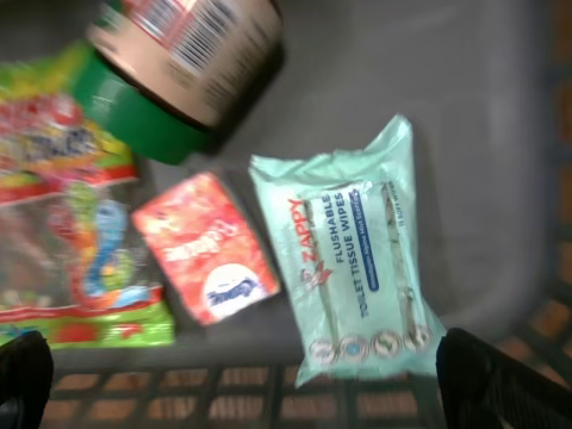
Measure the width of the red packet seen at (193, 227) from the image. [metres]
approx. 0.055 metres
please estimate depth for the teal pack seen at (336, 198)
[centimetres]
approx. 18.6 centimetres
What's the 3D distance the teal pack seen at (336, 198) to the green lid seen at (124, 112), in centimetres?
approx. 10.3 centimetres
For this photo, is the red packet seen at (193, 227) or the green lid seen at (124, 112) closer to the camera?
the green lid
